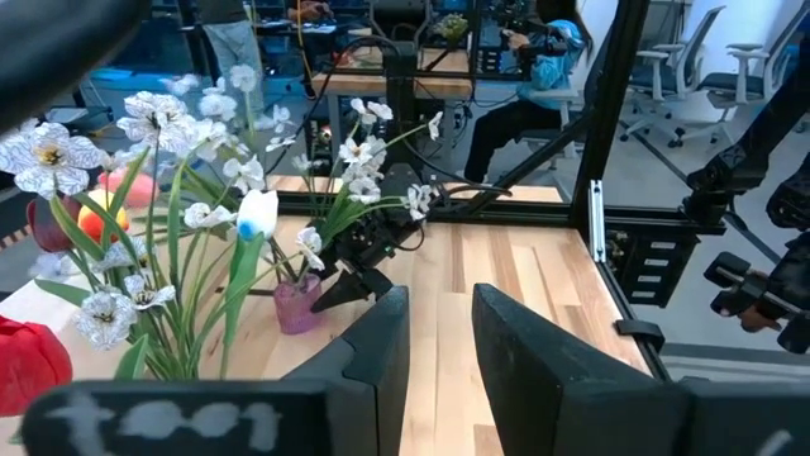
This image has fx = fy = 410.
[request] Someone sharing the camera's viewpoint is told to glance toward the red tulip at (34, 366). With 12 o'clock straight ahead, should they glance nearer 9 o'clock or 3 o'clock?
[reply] 9 o'clock.
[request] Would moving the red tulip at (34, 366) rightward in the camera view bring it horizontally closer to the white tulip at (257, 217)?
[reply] Yes.
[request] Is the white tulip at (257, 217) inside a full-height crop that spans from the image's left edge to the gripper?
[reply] Yes.
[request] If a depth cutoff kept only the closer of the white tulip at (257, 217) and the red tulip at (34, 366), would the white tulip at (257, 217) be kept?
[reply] No.
